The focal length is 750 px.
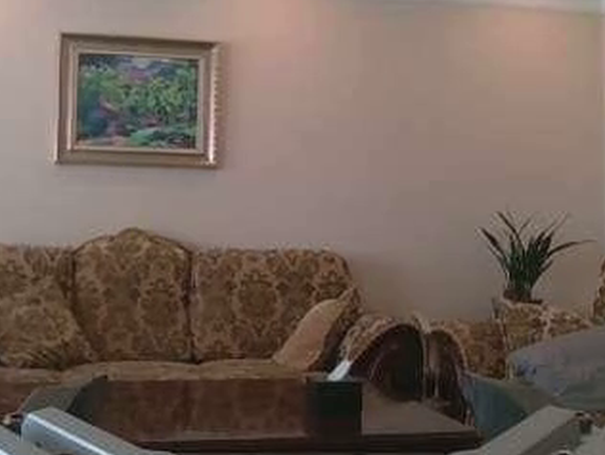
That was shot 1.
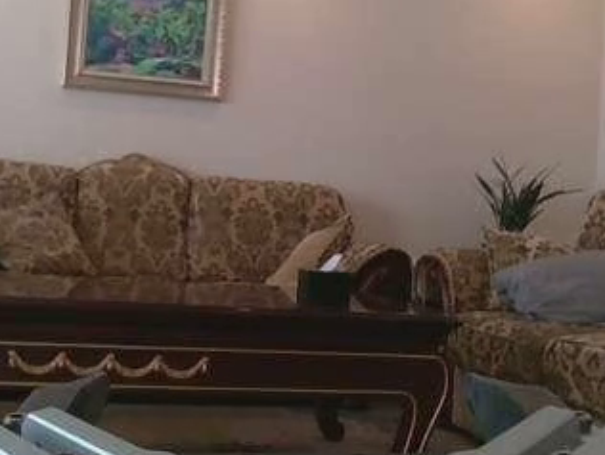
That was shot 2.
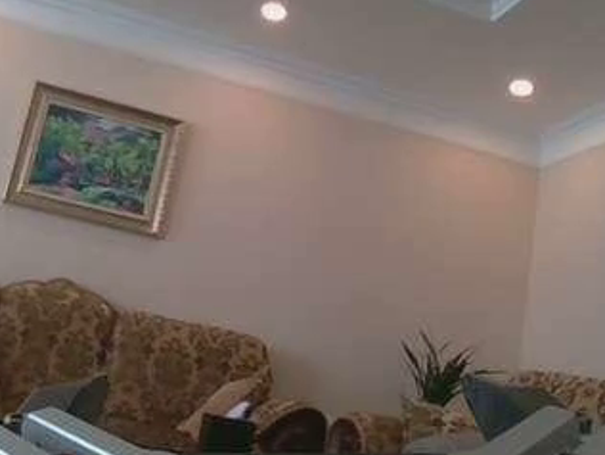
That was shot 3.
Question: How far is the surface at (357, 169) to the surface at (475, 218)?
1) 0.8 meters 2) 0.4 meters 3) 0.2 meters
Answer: 1

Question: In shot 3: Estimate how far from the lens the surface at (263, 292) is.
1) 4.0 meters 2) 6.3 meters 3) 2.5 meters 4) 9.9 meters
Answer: 1

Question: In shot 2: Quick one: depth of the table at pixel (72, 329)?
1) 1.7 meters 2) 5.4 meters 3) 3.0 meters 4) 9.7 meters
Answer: 1

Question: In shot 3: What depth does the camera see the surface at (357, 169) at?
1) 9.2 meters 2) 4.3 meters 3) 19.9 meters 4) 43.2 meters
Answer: 2

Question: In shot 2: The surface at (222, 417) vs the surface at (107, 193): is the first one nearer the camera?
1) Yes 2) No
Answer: 1

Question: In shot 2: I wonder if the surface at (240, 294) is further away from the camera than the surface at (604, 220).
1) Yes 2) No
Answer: 2

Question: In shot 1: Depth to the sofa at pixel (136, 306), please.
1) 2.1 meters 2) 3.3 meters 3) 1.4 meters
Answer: 2

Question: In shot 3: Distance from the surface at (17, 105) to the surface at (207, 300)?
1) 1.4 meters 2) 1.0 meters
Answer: 1

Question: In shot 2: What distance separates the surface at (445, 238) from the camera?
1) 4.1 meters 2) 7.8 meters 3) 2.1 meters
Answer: 1

